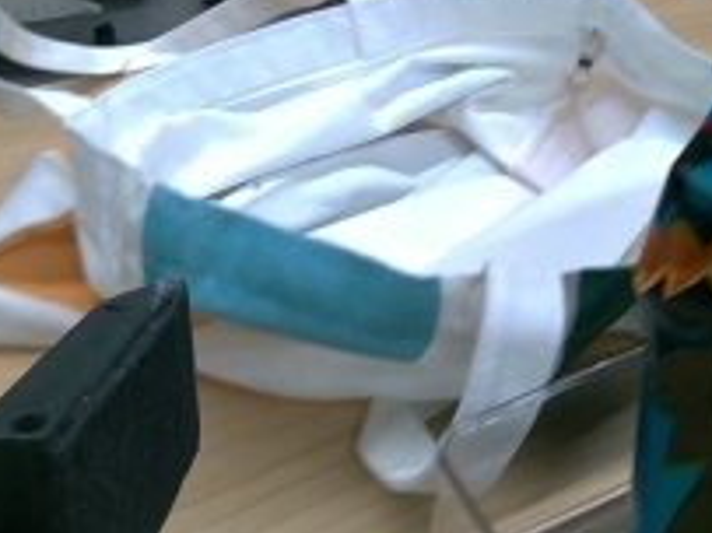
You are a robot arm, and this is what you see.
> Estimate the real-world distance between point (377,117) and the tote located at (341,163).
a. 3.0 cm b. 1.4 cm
a.
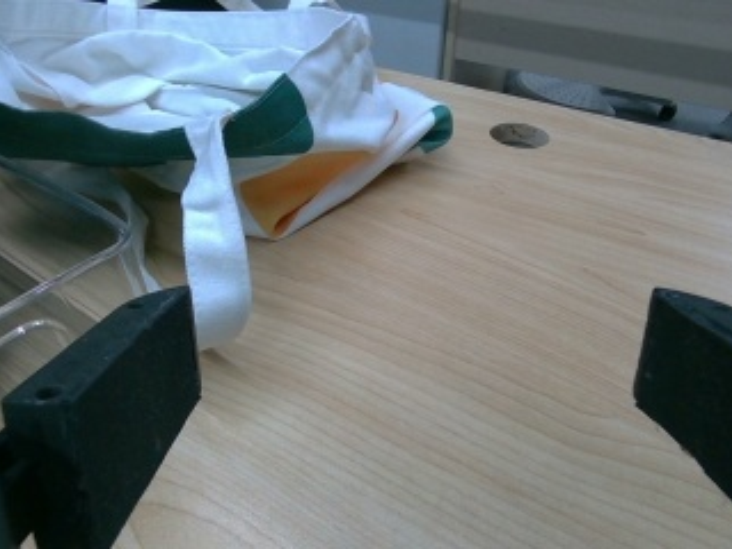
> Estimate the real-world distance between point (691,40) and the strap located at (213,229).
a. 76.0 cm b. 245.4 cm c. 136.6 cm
c.
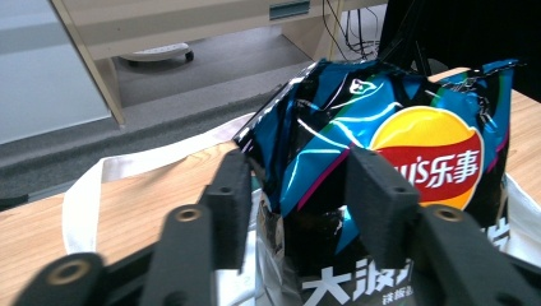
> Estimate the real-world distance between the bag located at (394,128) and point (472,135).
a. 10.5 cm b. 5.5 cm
b.
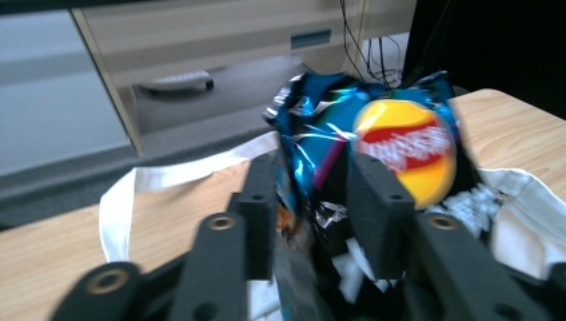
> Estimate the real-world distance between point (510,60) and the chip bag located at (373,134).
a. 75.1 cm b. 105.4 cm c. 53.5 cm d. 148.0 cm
d.
